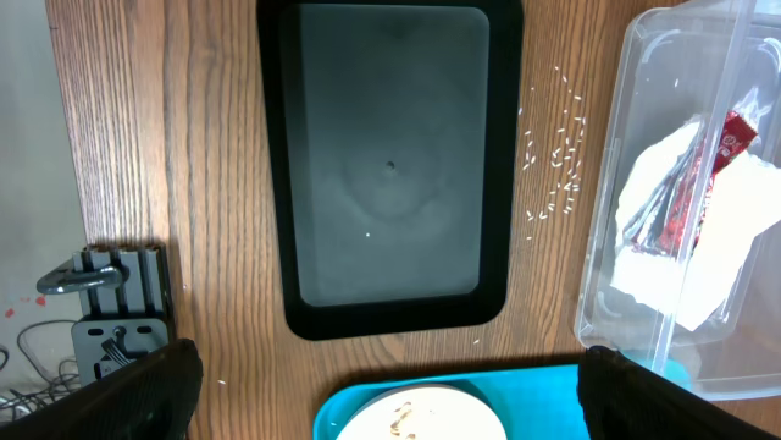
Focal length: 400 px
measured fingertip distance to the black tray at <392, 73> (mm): 267
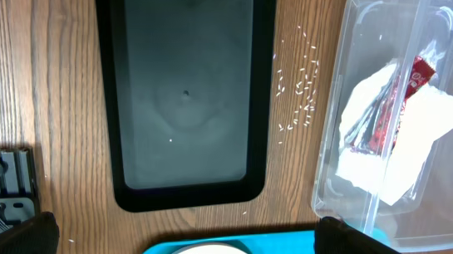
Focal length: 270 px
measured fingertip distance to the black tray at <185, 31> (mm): 267
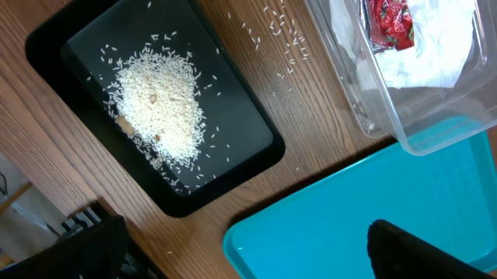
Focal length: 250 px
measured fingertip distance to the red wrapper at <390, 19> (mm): 286
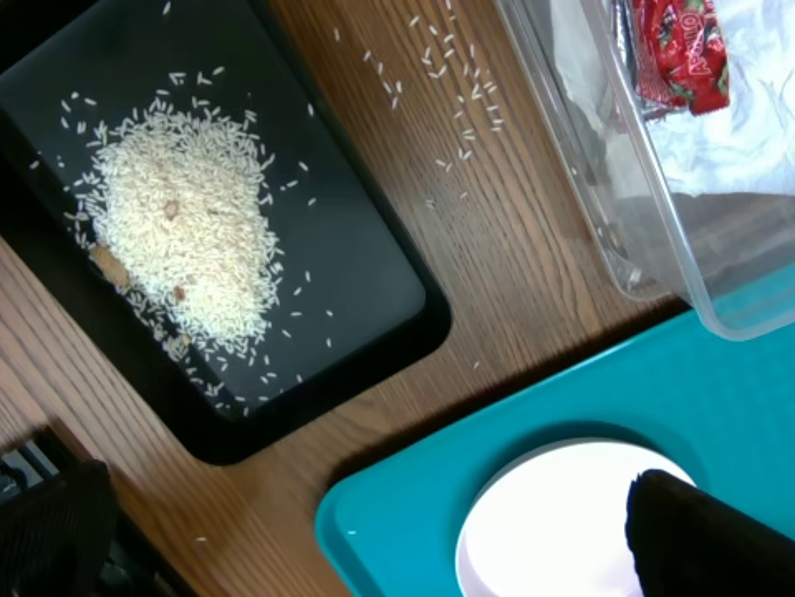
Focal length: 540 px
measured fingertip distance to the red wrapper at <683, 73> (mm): 284
